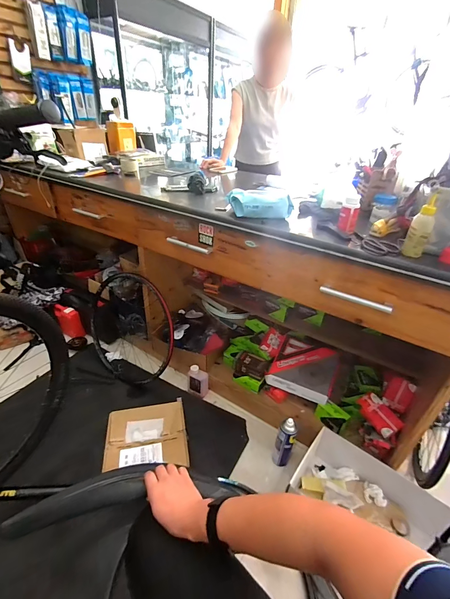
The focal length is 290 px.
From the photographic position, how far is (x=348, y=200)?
781 millimetres

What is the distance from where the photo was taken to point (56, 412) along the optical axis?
3.532ft

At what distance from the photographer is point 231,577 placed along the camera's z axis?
0.457m

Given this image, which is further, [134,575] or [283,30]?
[283,30]

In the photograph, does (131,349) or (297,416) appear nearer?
(297,416)

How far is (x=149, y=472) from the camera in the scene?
1.853ft

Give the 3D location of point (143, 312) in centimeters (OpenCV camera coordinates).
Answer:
(-42.9, 7.1, 150.5)

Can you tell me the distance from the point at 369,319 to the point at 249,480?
773mm

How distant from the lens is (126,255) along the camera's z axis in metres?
1.573

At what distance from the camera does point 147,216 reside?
1.156 metres

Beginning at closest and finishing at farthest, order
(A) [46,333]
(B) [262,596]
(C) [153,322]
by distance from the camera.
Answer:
(B) [262,596] → (A) [46,333] → (C) [153,322]

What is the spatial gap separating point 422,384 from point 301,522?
0.949 metres

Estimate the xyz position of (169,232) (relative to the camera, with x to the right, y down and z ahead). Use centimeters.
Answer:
(-21.6, -26.2, 111.9)

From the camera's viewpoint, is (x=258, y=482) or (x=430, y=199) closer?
(x=430, y=199)

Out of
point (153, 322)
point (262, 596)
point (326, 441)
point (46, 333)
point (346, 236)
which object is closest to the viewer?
point (262, 596)

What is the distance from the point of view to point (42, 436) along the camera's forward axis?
3.368 ft

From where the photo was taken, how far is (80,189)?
52.86 inches

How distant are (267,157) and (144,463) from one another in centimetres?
199.2

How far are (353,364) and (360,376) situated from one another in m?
0.063

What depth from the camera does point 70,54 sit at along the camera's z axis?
76.52 inches

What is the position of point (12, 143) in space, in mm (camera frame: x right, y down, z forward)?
(-399, -293, 539)

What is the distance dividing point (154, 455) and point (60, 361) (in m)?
0.465

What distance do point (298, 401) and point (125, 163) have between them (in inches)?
56.62
